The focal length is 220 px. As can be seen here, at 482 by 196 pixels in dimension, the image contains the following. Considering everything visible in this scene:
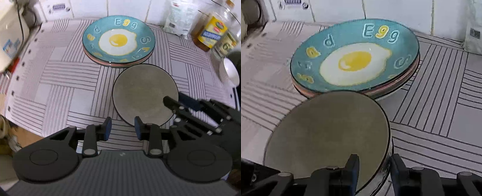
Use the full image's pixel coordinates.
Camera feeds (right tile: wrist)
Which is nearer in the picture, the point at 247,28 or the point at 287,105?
the point at 287,105

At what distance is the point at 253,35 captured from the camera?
57.6 cm

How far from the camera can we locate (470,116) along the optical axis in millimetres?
266

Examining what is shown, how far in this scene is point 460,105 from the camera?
28.2 cm

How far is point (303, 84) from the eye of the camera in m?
0.30

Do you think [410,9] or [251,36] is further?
[251,36]

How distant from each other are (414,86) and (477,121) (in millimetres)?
106

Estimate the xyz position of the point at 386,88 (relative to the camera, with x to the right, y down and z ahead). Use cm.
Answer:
(3.2, -1.3, 27.9)

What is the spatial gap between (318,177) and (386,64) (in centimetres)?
27.7

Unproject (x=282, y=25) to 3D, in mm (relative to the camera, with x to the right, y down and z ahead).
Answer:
(-221, -200, 561)

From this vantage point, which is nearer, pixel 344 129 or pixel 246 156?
pixel 344 129

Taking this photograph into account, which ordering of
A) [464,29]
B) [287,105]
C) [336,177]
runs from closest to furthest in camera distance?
[336,177], [287,105], [464,29]

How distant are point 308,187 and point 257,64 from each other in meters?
0.44

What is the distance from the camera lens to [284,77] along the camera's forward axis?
1.284 ft

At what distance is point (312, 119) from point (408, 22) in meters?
0.32

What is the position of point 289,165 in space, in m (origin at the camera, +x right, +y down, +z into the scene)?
(-0.063, 0.058, 0.179)

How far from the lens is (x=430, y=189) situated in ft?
0.24

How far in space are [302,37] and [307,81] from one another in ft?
0.72

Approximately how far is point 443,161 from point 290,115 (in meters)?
0.17

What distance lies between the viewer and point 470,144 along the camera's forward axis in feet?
0.78

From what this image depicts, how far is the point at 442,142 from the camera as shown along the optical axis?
0.807ft

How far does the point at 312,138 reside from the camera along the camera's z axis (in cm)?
19.2

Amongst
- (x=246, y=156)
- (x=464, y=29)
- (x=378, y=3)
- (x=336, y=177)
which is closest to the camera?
(x=336, y=177)
